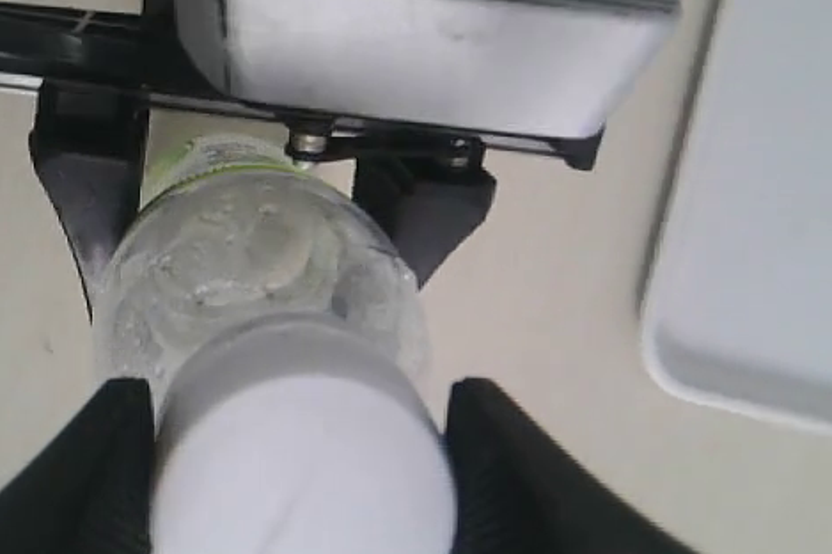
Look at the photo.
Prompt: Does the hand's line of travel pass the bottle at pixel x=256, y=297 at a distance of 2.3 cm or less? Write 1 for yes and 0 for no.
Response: 1

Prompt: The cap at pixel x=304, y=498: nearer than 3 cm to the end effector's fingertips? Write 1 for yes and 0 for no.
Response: 1

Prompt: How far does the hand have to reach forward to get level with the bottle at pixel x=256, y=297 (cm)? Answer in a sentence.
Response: The fingertips would draw level with the bottle at pixel x=256, y=297 after a forward move of 3.3 cm.

